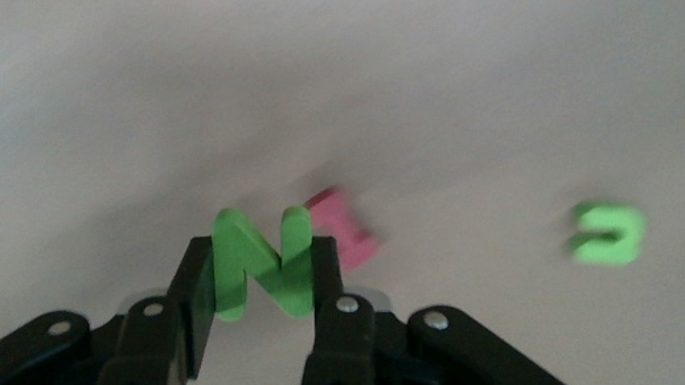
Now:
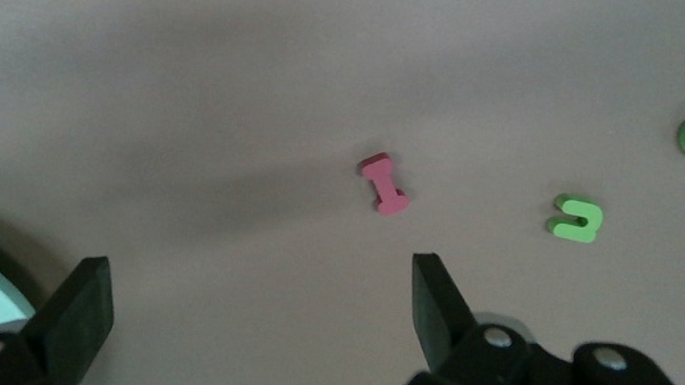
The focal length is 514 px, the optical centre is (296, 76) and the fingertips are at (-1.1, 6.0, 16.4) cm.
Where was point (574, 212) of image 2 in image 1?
[602, 224]
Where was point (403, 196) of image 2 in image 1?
[371, 238]
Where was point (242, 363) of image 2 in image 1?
out of view
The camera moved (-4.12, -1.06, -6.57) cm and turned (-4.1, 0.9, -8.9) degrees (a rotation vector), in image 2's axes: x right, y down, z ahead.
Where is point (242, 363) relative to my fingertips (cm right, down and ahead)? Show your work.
Same point in image 1: out of view, so can't triangulate
Depth ≈ 31.4 cm
Right of the camera ≈ -3.3 cm
Down from the camera ≈ 17.7 cm
Offset = (right, down, depth) - fingertips = (-3.3, 17.7, 31.4) - (-1.1, 6.0, 16.4) = (-2.2, 11.7, 15.0) cm
Between the fingers? no
